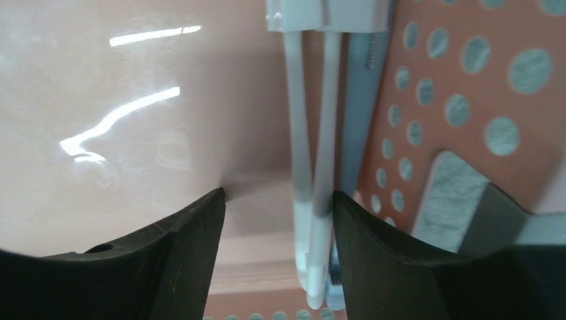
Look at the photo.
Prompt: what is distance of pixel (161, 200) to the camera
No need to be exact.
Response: Approximately 149 mm.

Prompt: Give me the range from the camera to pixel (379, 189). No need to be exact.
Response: Approximately 127 mm.

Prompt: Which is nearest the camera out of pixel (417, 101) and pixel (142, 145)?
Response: Pixel (417, 101).

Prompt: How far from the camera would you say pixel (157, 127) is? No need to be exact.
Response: Approximately 129 mm.

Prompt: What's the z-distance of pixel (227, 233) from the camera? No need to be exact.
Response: Approximately 164 mm.

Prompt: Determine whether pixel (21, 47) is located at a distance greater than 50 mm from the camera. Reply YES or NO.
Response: YES.

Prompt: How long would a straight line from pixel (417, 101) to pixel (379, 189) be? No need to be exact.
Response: Approximately 44 mm.

